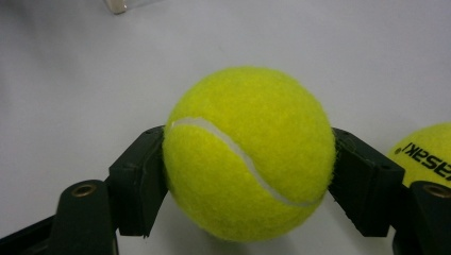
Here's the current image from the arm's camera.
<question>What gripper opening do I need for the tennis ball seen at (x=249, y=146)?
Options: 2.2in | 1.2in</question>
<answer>2.2in</answer>
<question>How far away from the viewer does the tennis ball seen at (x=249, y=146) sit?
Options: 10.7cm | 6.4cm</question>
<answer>6.4cm</answer>
